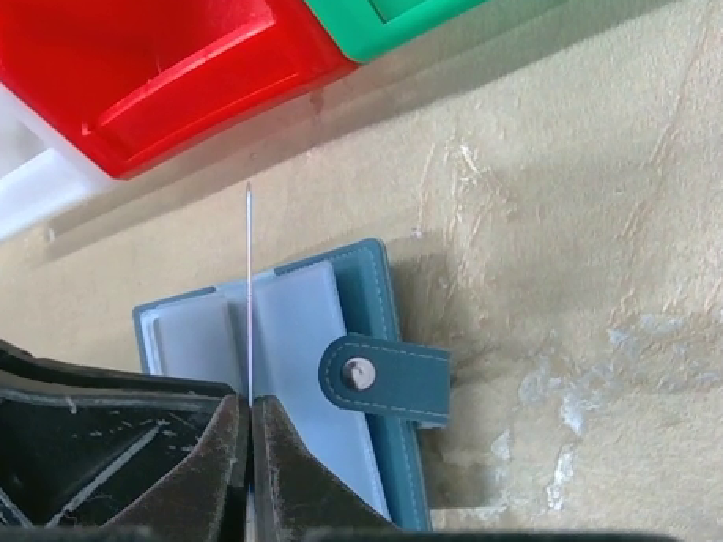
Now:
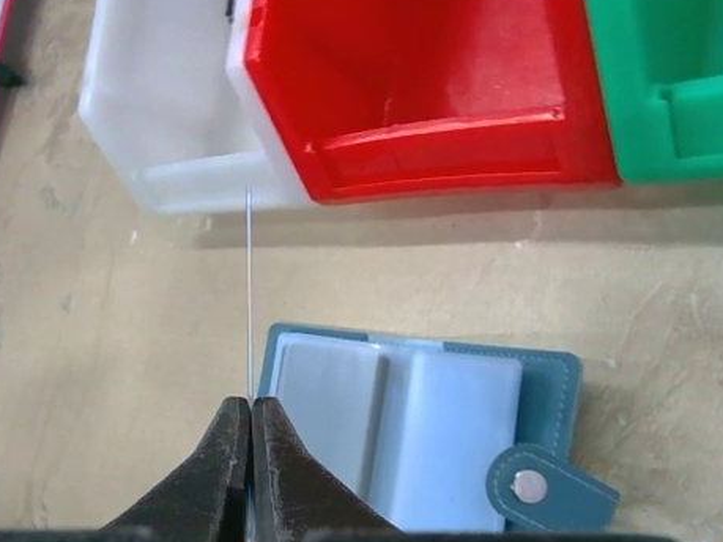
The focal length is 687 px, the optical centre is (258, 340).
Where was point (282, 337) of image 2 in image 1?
[144, 317]
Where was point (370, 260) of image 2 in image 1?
[195, 216]
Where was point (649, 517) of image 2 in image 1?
[493, 364]
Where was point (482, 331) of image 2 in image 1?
[306, 246]
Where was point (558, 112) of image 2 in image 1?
[270, 18]
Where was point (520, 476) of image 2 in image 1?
[348, 367]
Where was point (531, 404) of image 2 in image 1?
[356, 297]
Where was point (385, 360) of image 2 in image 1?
[231, 304]
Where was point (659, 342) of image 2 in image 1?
[449, 200]
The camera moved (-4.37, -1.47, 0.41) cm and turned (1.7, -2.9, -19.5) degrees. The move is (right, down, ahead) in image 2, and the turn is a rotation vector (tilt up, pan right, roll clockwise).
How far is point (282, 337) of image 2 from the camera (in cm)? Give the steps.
Same point in image 1: (144, 317)
Lens distortion: small
Corrected for the turn = (144, 317) rotated by (-1.7, 2.9, 19.5) degrees = (190, 306)
Parallax in x = 190 - 282 = -92 px
Pixels from centre = 190 - 258 = -68 px
Depth = (focal length * move right - pixels from centre * move ahead) / parallax = (687 * (-4.37) - (-68) * 0.41) / (-92) = (-3002.19 - (-27.88)) / (-92) = -2974.31 / (-92) = 32.3 cm
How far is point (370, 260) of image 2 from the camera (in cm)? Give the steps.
Same point in image 1: (195, 216)
Lens distortion: small
Corrected for the turn = (195, 216) rotated by (-1.7, 2.9, 19.5) degrees = (271, 229)
Parallax in x = 271 - 370 = -99 px
Pixels from centre = 271 - 258 = 13 px
Depth = (focal length * move right - pixels from centre * move ahead) / parallax = (687 * (-4.37) - 13 * 0.41) / (-99) = (-3002.19 - 5.33) / (-99) = -3007.52 / (-99) = 30.4 cm
